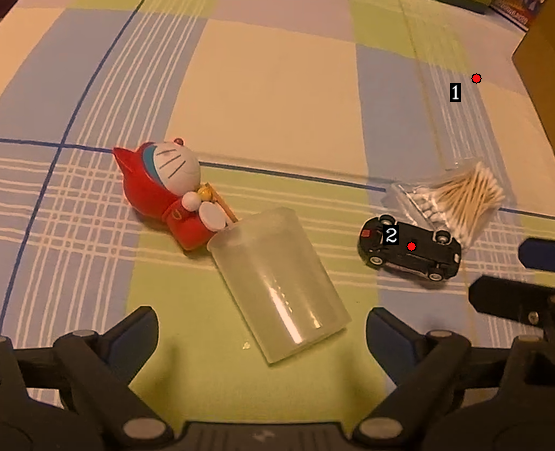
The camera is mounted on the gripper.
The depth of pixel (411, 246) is 24.5 cm.
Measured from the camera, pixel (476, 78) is 39.4 cm away.
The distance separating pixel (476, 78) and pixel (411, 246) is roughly 27.0 cm.
